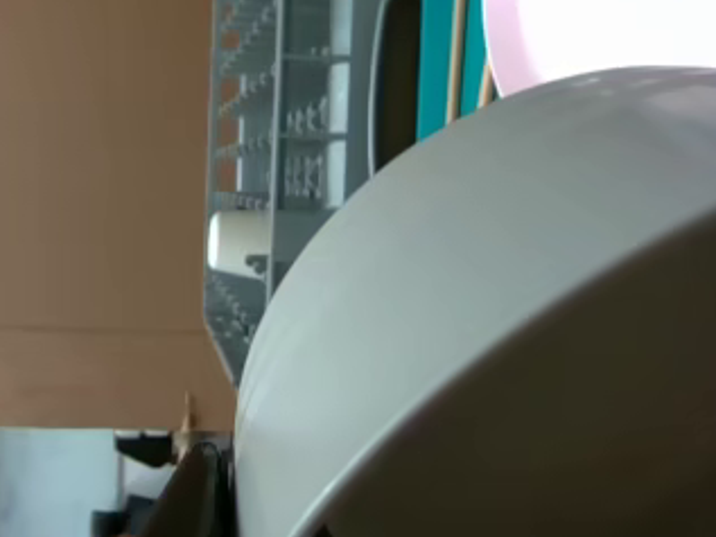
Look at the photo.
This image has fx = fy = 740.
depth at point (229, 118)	38.1in
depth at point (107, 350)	40.6in
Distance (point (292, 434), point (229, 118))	36.9in
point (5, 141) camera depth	37.6in
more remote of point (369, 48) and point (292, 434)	point (369, 48)
